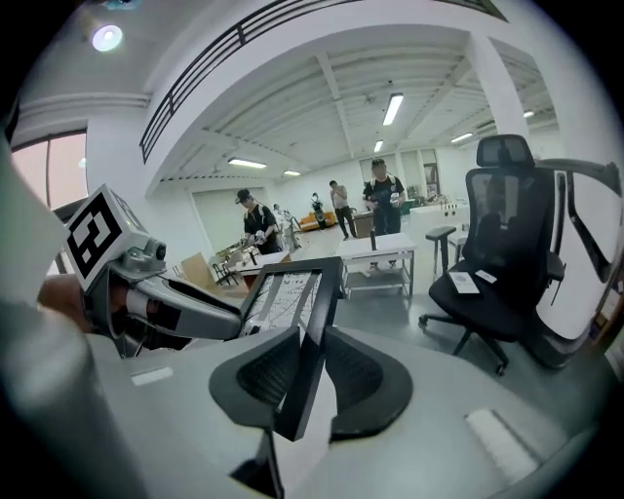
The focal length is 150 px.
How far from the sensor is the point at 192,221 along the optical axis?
3.124m

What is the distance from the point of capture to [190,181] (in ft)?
9.862

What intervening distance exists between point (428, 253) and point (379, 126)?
3242 mm

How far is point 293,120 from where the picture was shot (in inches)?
84.27

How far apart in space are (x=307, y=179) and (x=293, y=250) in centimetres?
319.2

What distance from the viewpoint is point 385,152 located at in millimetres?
4520

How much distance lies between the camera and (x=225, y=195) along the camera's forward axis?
13.527 feet

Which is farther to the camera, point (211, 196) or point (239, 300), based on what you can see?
point (211, 196)

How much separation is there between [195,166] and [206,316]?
12.957 feet

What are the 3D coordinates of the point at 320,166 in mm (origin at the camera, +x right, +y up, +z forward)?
(318, 3380, 5282)

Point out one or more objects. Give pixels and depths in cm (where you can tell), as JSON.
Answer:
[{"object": "white table", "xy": [375, 256], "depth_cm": 117.2}, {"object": "black office chair", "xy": [507, 263]}]

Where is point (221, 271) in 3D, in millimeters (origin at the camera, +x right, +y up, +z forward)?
(-2272, -480, 3357)

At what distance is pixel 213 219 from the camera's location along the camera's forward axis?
3.706 m

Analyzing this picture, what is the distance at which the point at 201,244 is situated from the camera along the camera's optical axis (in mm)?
3328

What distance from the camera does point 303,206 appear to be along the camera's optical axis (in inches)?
239.25

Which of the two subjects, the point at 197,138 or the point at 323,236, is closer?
the point at 197,138

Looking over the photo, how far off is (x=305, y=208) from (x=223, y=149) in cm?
405.1

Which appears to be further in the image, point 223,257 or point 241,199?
point 223,257
